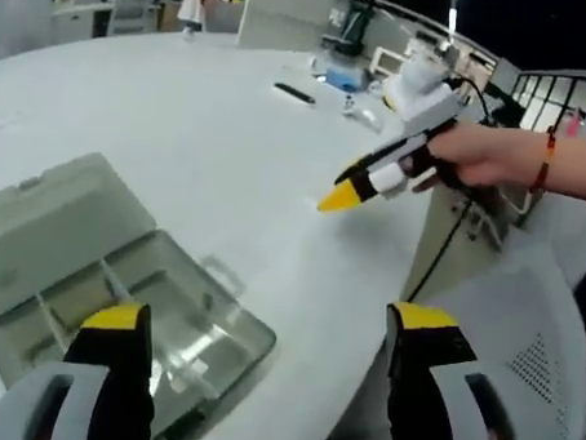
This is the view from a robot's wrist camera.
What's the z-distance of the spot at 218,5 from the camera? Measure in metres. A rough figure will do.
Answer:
1.06
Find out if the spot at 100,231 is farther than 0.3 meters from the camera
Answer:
No
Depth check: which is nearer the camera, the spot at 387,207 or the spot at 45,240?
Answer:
spot at 45,240
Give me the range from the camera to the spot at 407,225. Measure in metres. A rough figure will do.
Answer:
0.38
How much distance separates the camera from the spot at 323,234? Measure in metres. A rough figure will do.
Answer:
0.31
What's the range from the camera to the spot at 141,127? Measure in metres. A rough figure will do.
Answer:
0.34
